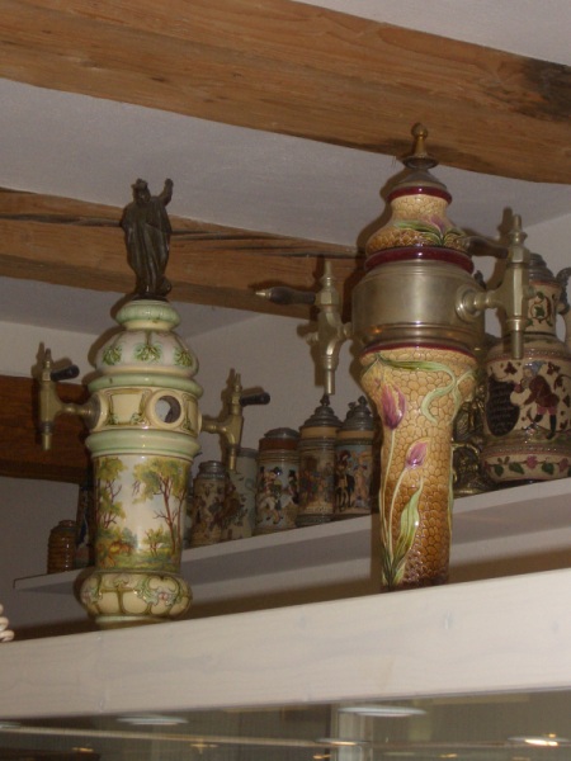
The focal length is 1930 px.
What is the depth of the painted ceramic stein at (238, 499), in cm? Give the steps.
Opposite edges: (244, 447), (237, 540)
Actual span ≈ 18.7 cm
Apparent span = √((244 − 237)² + (540 − 447)²) = 93 px
Distance from the camera = focal length × actual span / apparent span = 1930 × 18.7 / 93 = 388.1 cm
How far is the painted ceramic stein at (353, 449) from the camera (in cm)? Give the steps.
Opposite edges: (360, 396), (357, 517)
Actual span ≈ 22.4 cm
Apparent span = √((360 − 357)² + (517 − 396)²) = 121 px
Distance from the camera = focal length × actual span / apparent span = 1930 × 22.4 / 121 = 357.3 cm
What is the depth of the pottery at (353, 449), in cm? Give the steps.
Opposite edges: (360, 396), (357, 517)
Actual span ≈ 22.4 cm
Apparent span = √((360 − 357)² + (517 − 396)²) = 121 px
Distance from the camera = focal length × actual span / apparent span = 1930 × 22.4 / 121 = 357.3 cm
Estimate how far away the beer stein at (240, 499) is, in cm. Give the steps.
Opposite edges: (245, 448), (238, 539)
Actual span ≈ 18.6 cm
Apparent span = √((245 − 238)² + (539 − 448)²) = 91 px
Distance from the camera = focal length × actual span / apparent span = 1930 × 18.6 / 91 = 394.5 cm
